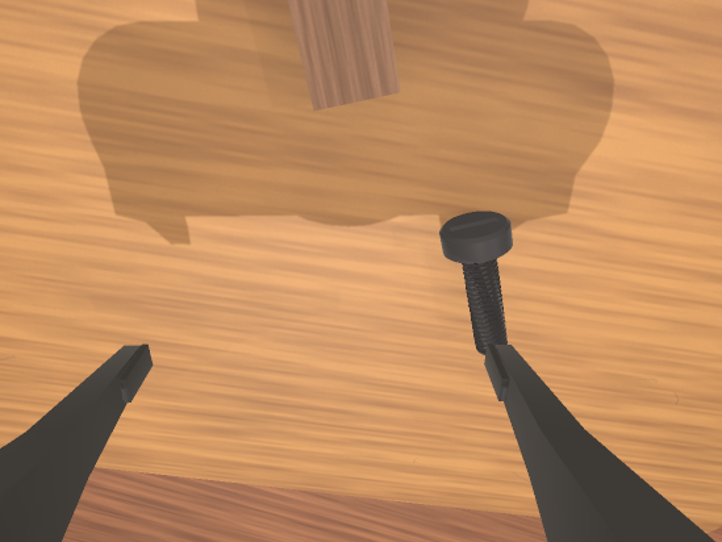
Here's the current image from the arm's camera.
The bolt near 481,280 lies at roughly 0.157 meters from the camera.
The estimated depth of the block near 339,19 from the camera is 0.122 meters.
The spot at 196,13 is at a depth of 0.133 meters.
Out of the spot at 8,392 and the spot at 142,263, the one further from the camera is the spot at 8,392.
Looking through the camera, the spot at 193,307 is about 0.179 meters away.
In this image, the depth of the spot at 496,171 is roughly 0.156 meters.
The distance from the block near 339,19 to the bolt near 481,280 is 0.090 meters.
